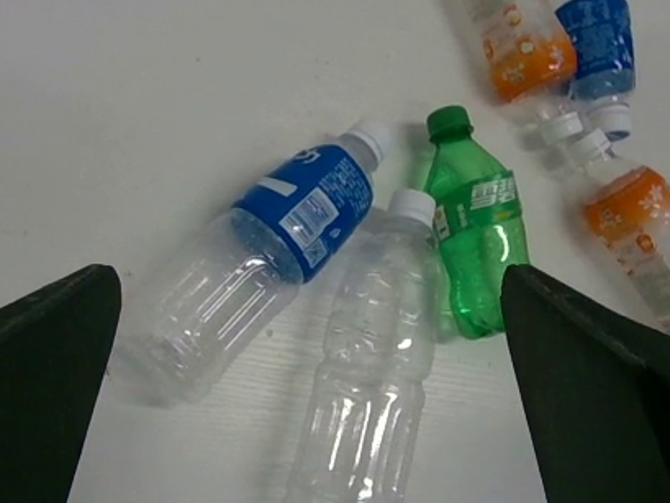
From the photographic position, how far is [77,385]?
5.10 inches

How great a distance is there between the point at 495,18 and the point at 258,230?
261mm

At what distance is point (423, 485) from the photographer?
0.403m

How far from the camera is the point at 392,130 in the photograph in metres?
0.456

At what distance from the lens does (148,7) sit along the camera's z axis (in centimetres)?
41.1

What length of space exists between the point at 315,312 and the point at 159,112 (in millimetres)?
159

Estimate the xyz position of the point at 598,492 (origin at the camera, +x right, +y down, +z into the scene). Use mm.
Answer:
(40, 36, 99)

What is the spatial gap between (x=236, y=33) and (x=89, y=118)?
0.118 metres

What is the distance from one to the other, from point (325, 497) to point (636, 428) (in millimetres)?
316

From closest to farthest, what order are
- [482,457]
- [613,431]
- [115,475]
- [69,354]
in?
[613,431], [69,354], [115,475], [482,457]

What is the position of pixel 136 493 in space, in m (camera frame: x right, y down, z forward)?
(-0.105, 0.127, 0.345)

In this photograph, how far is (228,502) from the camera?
360 mm

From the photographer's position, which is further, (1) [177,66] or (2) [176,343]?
(1) [177,66]

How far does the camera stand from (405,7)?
19.20 inches

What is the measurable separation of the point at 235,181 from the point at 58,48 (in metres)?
0.135

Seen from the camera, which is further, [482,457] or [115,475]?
[482,457]

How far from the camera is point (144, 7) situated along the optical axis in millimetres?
410

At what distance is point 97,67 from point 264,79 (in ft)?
0.352

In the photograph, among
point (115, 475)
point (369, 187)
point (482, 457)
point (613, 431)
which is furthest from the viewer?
point (482, 457)

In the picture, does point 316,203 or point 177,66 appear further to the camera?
point 177,66

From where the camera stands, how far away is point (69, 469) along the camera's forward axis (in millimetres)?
127

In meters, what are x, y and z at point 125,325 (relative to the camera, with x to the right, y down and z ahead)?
(-0.118, 0.041, 0.362)

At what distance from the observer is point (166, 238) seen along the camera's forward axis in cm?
38.1
